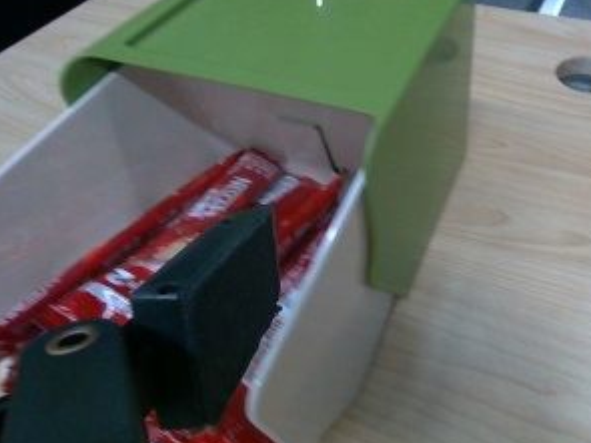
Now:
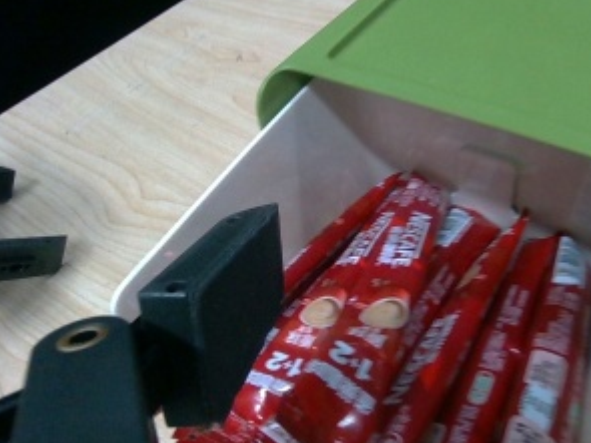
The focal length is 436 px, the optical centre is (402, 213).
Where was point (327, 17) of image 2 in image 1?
hidden
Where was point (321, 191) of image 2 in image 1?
[154, 168]
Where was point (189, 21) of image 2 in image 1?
[69, 34]
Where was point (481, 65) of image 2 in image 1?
[256, 43]
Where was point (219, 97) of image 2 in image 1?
hidden
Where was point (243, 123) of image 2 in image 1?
hidden
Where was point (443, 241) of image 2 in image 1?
[262, 200]
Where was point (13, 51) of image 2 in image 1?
out of view
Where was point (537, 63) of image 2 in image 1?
[301, 38]
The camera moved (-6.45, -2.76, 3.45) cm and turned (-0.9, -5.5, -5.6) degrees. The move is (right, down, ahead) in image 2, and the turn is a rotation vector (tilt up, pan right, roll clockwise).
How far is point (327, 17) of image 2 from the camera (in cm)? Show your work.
In image 1: hidden, so can't triangulate
Depth by eye: about 42.3 cm
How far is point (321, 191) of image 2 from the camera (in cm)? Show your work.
In image 1: (154, 168)
Lens distortion: small
With the camera's turn undone = (154, 168) rotated by (0.9, 5.5, 5.6) degrees = (212, 142)
Disparity in x = 212 - 321 = -109 px
Pixels from centre = 212 - 402 = -190 px
Depth = (focal length * move right - pixels from centre * move ahead) / disparity = (436 * (-6.45) - (-190) * 3.45) / (-109) = (-2812.2 - (-655.5)) / (-109) = -2156.7 / (-109) = 19.8 cm
